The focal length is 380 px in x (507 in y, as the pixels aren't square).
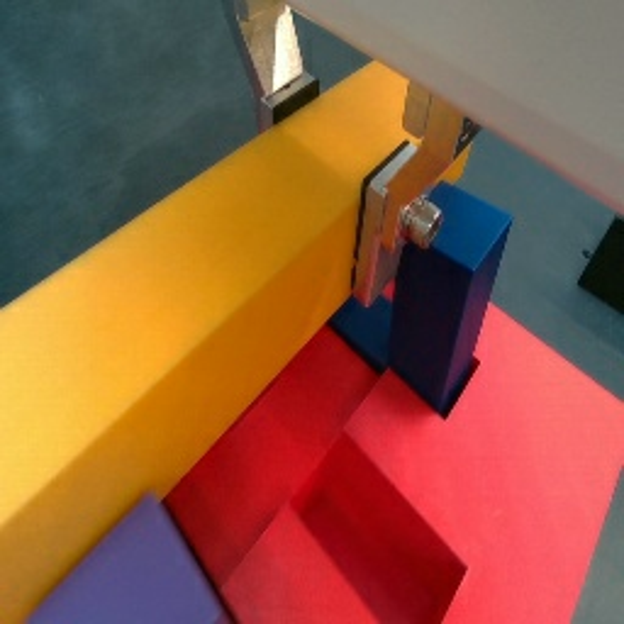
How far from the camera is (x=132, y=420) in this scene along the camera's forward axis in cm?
8.0

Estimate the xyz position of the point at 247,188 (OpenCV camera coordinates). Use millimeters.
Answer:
(-16, -27, 109)

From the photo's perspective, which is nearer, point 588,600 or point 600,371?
point 588,600

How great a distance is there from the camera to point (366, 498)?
0.18m

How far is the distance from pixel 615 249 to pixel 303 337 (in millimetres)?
253

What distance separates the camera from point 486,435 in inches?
6.53

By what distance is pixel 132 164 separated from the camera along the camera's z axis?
0.30 meters

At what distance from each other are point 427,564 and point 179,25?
346 millimetres

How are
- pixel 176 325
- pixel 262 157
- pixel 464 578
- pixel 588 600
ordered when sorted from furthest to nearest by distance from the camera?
pixel 588 600 > pixel 464 578 > pixel 262 157 > pixel 176 325

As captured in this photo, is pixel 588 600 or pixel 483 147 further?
pixel 483 147

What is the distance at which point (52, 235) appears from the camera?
0.28 metres

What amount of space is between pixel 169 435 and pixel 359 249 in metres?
0.07

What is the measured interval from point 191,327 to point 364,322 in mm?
131

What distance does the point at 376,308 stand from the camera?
21.0 cm

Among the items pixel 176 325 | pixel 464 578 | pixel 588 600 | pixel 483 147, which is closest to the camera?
pixel 176 325

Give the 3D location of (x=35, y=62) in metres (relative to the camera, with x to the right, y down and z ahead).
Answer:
(-0.193, -0.136, 0.271)

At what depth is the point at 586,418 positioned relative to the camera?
0.556ft

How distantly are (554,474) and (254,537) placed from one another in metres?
0.13

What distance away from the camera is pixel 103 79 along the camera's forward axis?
29.3 centimetres

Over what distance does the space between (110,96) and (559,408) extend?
335 millimetres

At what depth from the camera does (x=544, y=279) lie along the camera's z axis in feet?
0.94

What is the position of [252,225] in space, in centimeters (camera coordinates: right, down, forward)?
(-1.4, -1.8, 10.3)

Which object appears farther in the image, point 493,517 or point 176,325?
point 493,517
